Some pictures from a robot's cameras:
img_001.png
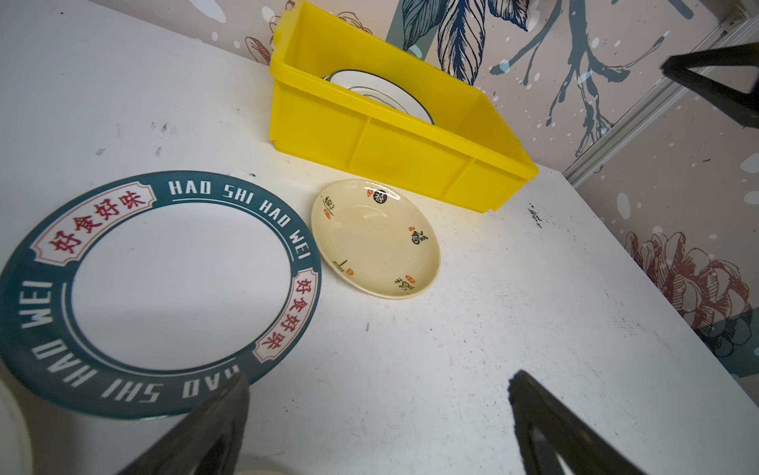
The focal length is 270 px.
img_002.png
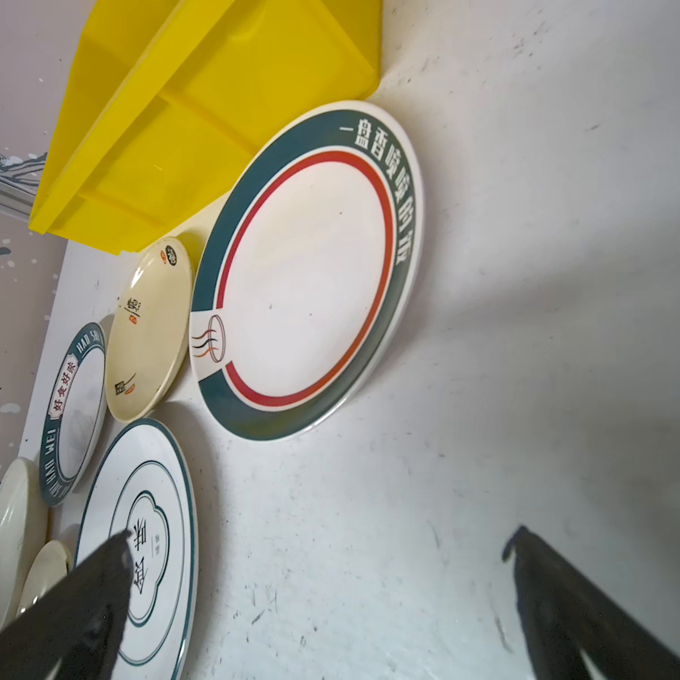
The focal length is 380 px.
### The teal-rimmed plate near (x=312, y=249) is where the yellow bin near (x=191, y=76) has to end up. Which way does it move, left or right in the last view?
right

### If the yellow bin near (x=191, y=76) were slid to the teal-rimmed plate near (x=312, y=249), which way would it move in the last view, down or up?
down

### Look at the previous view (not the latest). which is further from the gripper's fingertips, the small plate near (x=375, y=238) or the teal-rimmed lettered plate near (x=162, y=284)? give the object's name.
the small plate

